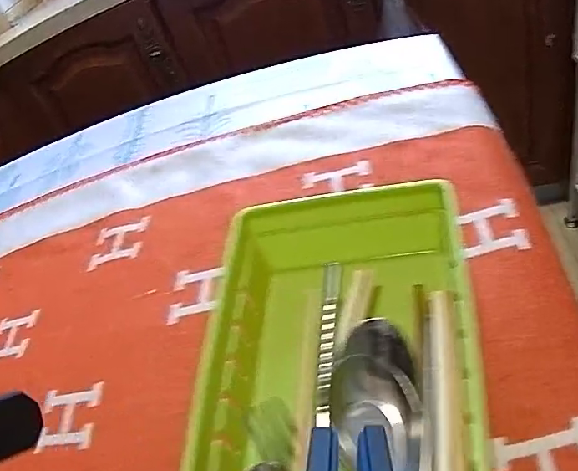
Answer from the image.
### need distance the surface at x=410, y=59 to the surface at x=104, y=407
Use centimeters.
~40.1 centimeters

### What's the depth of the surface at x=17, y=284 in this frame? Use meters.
~0.399 meters

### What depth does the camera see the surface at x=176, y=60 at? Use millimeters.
~888 millimeters

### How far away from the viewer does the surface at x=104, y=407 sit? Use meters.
~0.277 meters

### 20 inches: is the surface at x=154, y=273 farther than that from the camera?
no

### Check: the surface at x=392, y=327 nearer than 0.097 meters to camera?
no

